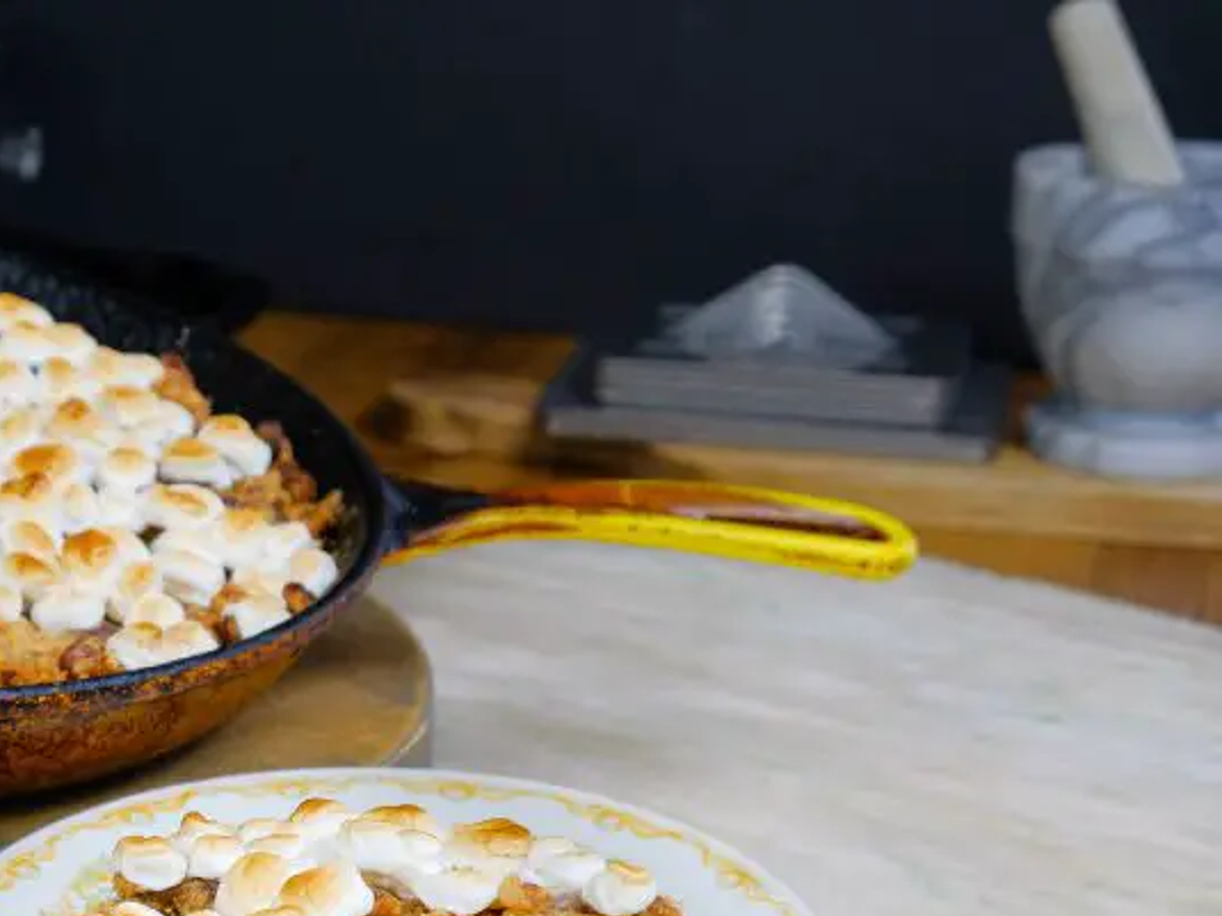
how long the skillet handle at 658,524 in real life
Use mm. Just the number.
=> 142
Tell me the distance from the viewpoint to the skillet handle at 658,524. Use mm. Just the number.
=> 1155
